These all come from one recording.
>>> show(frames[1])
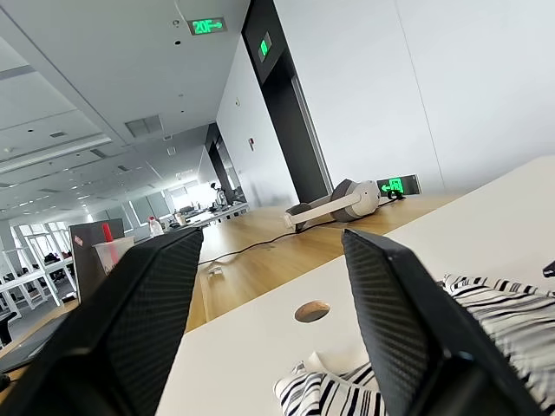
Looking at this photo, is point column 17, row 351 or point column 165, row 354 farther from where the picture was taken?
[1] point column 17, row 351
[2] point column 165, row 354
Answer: 1
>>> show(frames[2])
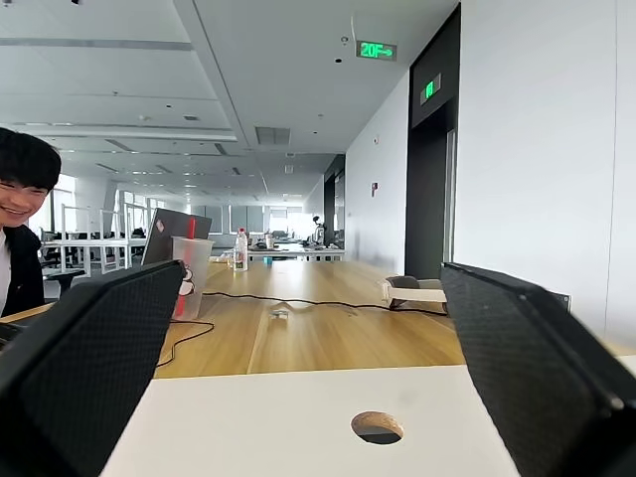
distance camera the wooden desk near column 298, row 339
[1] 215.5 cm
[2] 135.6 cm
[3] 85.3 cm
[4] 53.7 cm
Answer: 4
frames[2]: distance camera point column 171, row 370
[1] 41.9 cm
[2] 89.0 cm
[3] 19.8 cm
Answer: 1
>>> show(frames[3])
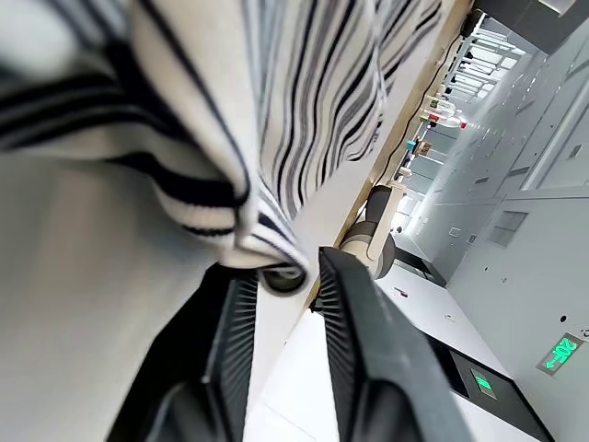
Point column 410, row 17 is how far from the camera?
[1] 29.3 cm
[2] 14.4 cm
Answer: 2
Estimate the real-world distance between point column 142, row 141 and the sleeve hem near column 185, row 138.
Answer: 0.9 cm.
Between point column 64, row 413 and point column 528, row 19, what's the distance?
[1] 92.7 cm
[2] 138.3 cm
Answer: 1
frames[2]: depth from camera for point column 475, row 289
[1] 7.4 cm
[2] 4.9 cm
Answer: 1
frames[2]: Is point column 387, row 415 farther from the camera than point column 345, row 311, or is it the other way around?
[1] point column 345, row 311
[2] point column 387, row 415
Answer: 1
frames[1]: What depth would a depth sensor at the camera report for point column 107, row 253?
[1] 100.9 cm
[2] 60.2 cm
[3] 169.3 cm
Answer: 2
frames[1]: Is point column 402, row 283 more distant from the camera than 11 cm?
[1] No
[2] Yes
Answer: 1
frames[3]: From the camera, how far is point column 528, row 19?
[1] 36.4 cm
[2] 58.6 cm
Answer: 2
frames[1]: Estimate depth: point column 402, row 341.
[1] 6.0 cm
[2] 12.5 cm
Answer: 1
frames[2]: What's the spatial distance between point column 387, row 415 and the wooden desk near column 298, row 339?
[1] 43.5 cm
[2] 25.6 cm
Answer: 2
